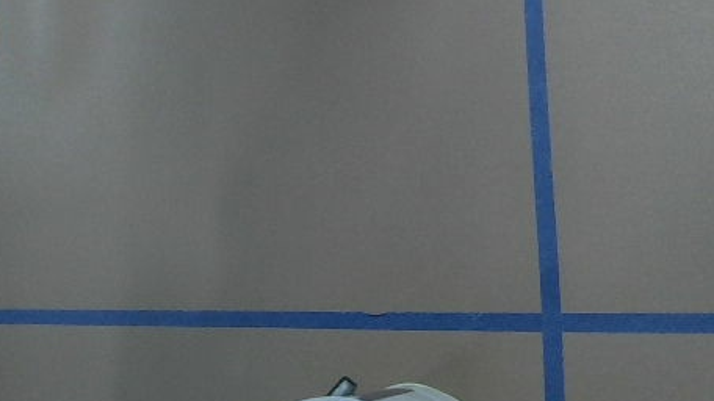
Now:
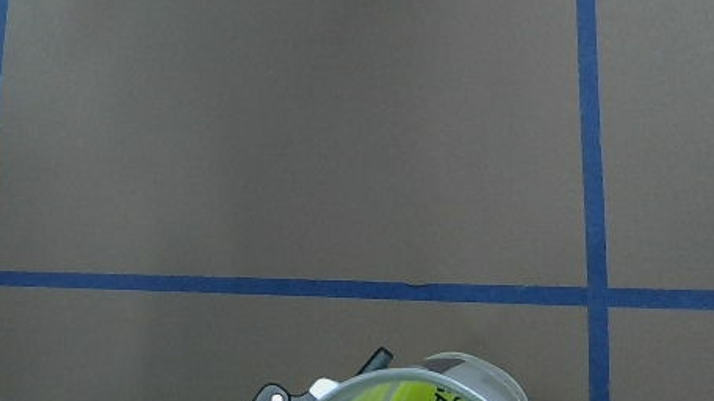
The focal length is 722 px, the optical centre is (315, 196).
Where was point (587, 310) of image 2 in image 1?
[542, 336]
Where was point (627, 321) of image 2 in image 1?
[580, 347]
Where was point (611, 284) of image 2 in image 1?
[564, 309]
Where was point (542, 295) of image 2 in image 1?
[498, 322]
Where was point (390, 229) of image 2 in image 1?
[349, 259]
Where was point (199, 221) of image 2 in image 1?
[166, 256]
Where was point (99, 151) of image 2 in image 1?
[72, 189]
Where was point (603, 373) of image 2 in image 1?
[560, 400]
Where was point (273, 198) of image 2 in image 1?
[236, 231]
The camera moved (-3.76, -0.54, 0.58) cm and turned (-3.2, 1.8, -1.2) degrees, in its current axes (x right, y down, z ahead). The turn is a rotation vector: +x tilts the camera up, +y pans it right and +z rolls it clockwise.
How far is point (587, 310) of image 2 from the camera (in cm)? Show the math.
Match in image 1: (542, 336)
Lens distortion: small
Corrected for the turn = (542, 336) rotated by (3.2, -1.8, 1.2) degrees = (513, 298)
Parallax in x = 513 - 587 = -74 px
Pixels from centre = 513 - 315 = 198 px
Depth = (focal length * move right - pixels from centre * move ahead) / parallax = (722 * (-3.76) - 198 * 0.58) / (-74) = (-2714.72 - 114.84) / (-74) = -2829.56 / (-74) = 38.2 cm
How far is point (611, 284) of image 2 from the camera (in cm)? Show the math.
Match in image 1: (564, 309)
Lens distortion: small
Corrected for the turn = (564, 309) rotated by (3.2, -1.8, 1.2) degrees = (535, 272)
Parallax in x = 535 - 611 = -76 px
Pixels from centre = 535 - 315 = 220 px
Depth = (focal length * move right - pixels from centre * move ahead) / parallax = (722 * (-3.76) - 220 * 0.58) / (-76) = (-2714.72 - 127.6) / (-76) = -2842.32 / (-76) = 37.4 cm
